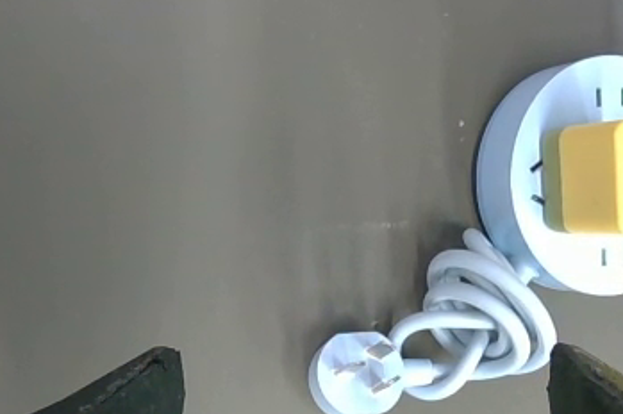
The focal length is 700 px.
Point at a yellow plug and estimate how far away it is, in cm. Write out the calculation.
Pixel: (609, 170)
Edge pixels: (607, 122), (612, 232)
Size in the image = √((612 − 607)² + (232 − 122)²) = 110 px
Real size ≈ 3.9 cm
Depth = focal length × real size ÷ size in the image = 700 × 3.9 ÷ 110 = 24.8 cm
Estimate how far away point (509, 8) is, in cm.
29.9
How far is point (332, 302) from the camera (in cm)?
29.1
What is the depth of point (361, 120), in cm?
28.5
